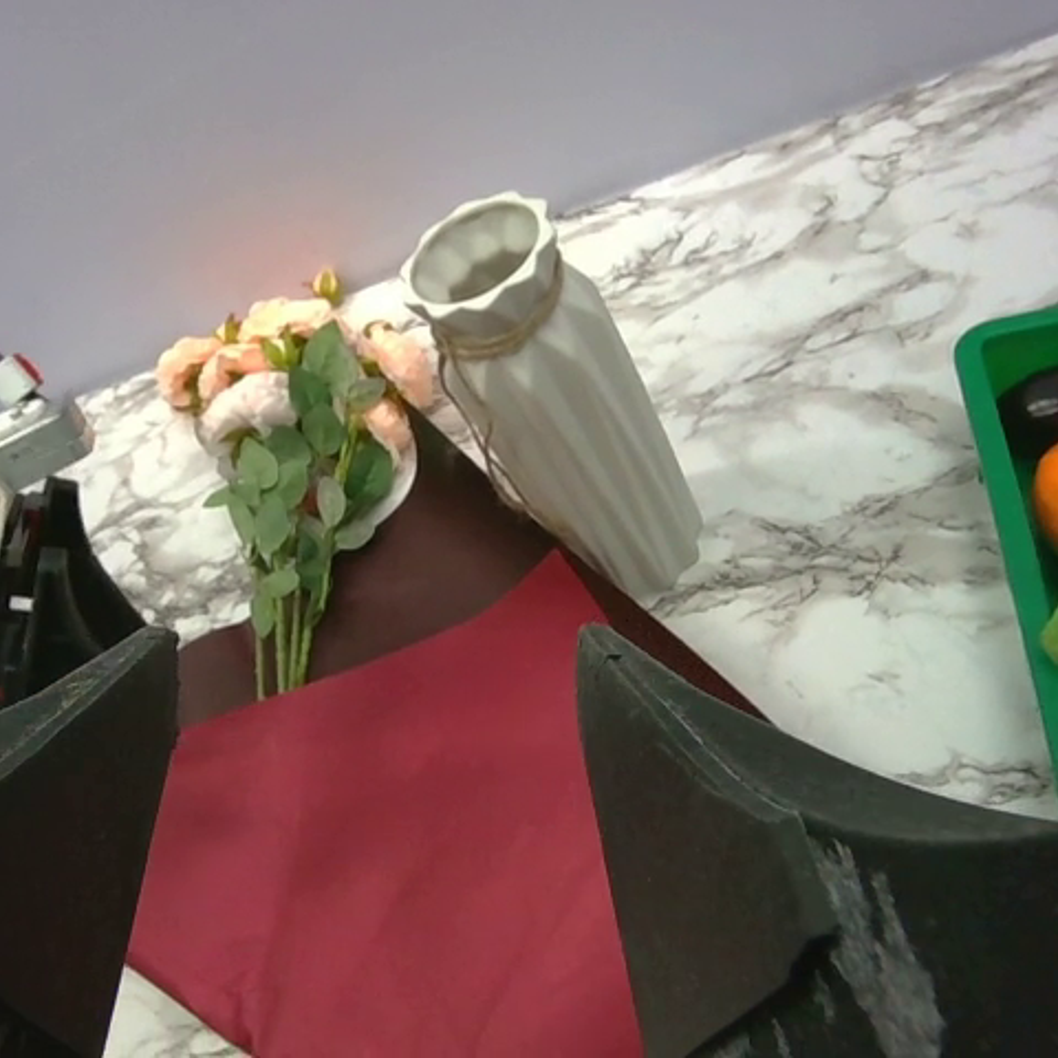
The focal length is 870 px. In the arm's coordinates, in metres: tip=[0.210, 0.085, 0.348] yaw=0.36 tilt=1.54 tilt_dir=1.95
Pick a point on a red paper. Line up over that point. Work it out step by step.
Red paper: pixel (380, 880)
Where the gripper would land: (751, 983)
Error right in the picture ≈ -0.190 m
Error up in the picture ≈ 0.072 m
Picture right, in the arm's axes = (cos(yaw), sin(yaw)) = (cos(0.36), sin(0.36)) = (0.936, 0.352)
Picture up, in the arm's axes = (-sin(yaw), cos(yaw)) = (-0.352, 0.936)
Move = error right × picture right + error up × picture up = -0.190 × (0.936, 0.352) + 0.072 × (-0.352, 0.936) = (-0.203, 0.001) m
New position = tip + move = (0.210, 0.085) + (-0.203, 0.001) = (0.007, 0.086) m
Distance to move = √((-0.203)² + 0.001²) = 0.203 m
Already lined up (within 0.02 m)? 0.203 ≥ 0.02, so no
